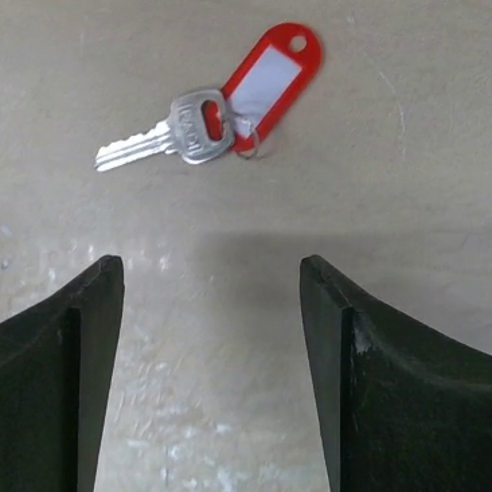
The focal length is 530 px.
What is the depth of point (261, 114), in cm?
17.8
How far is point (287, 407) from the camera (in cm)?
17.9
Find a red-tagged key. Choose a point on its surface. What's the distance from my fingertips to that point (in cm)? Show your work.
Where the fingertips would meet: at (210, 267), depth: about 15.0 cm
Red-tagged key: at (281, 63), depth: about 17.7 cm
Forward = object depth - fingertip depth = 17.7 - 15.0 = 2.7 cm
Right of the fingertips: about 2.4 cm
Down from the fingertips: about -6.5 cm
Straight-line distance = sqrt(forward^2 + right^2 + down^2) = sqrt(2.7^2 + 2.4^2 + (-6.5)^2) = 7.4 cm
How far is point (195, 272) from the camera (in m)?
0.186
